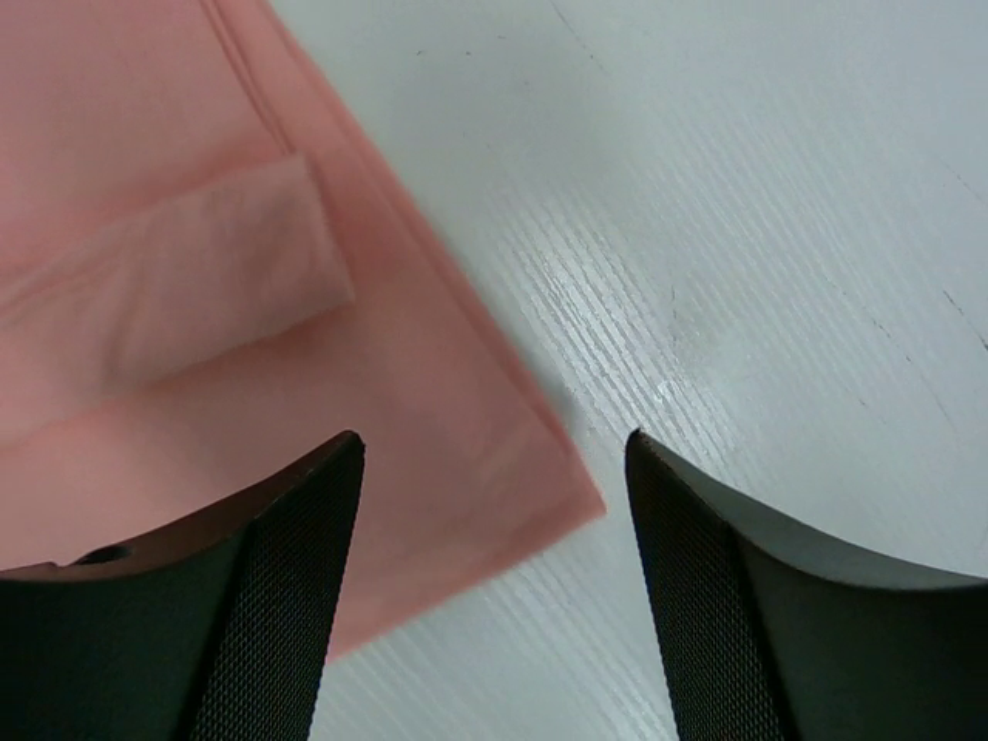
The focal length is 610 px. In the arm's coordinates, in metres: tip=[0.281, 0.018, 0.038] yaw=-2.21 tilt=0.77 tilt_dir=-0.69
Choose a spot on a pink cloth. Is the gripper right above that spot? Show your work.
Pink cloth: at (173, 135)
Spot straight below the gripper: (492, 415)
Error right in the image: about -0.082 m
Error up in the image: about 0.077 m
Image right, in the arm's axes = (cos(yaw), sin(yaw)) = (cos(-2.21), sin(-2.21)) = (-0.597, -0.803)
Image up, in the arm's axes = (-sin(yaw), cos(yaw)) = (0.803, -0.597)
Move = error right * image right + error up * image up = -0.082 * (-0.597, -0.803) + 0.077 * (0.803, -0.597) = (0.111, 0.020) m
Target = tip + move = (0.281, 0.018) + (0.111, 0.020) = (0.392, 0.038) m
Length of the move = sqrt(0.111^2 + 0.020^2) = 0.113 m
Lined up (within 0.02 m)? 0.113 >= 0.02, so no
